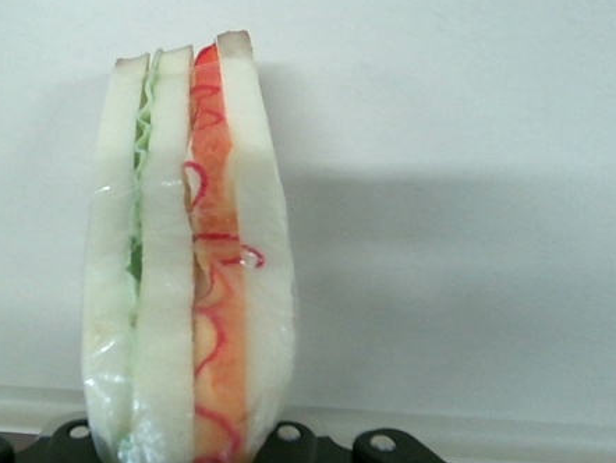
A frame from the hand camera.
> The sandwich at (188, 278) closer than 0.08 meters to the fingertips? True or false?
True
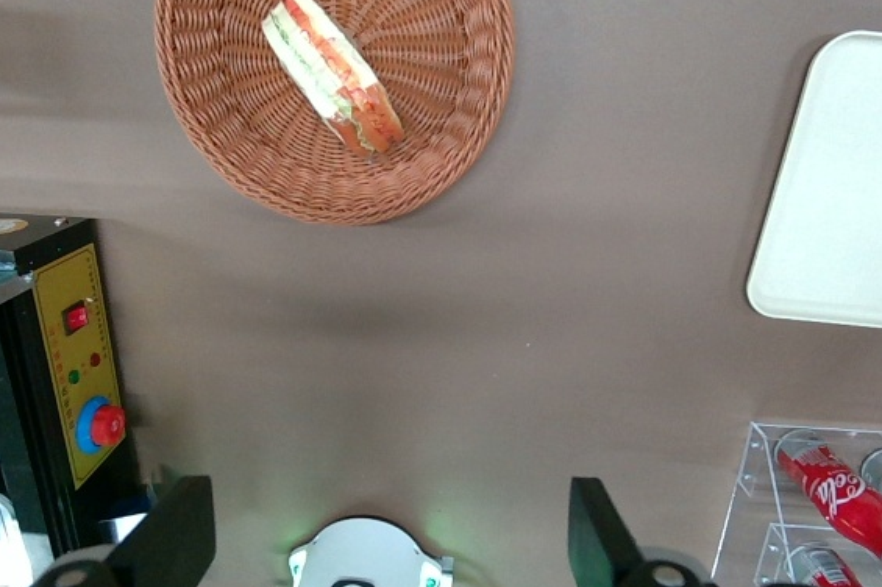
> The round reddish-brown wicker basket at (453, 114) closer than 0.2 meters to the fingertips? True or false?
False
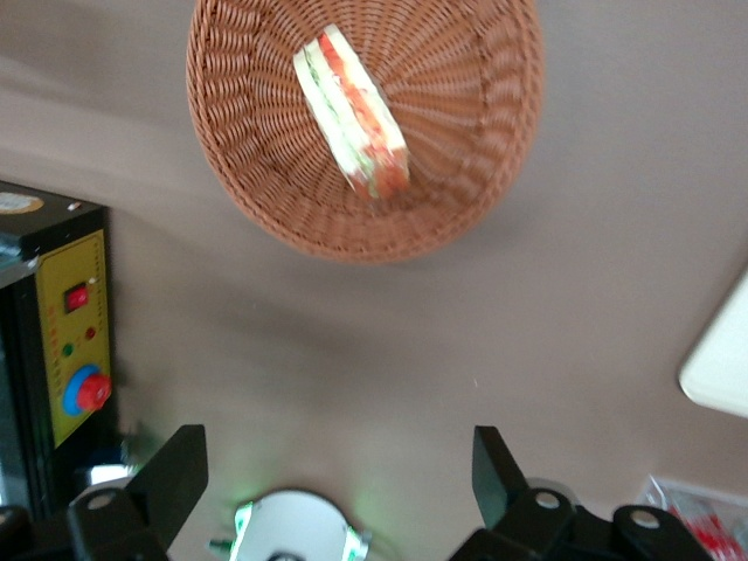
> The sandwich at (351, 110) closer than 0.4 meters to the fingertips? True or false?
True
